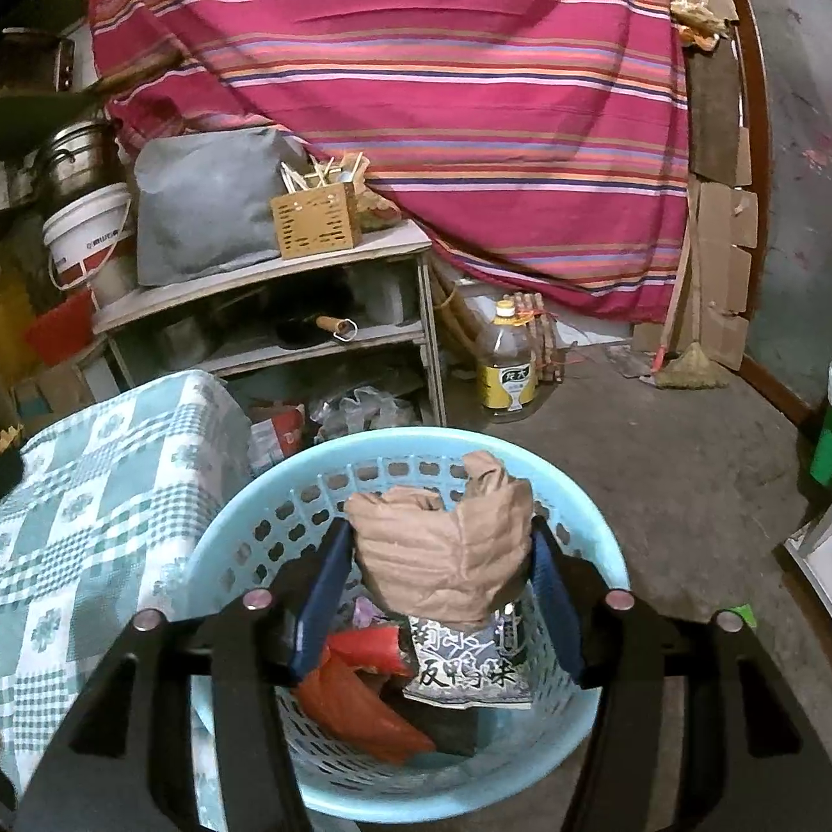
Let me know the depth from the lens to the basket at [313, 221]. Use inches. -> Approximately 25.7 inches.
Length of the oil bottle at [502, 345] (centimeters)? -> Roughly 34.1 centimeters.
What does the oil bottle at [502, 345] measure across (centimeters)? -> That'd be about 15.2 centimeters.
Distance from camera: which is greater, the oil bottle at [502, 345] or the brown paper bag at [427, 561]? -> My answer is the oil bottle.
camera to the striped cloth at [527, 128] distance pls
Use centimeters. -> Looks like 84.7 centimeters.
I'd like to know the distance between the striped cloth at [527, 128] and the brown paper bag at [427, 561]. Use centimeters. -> I get 115.5 centimeters.
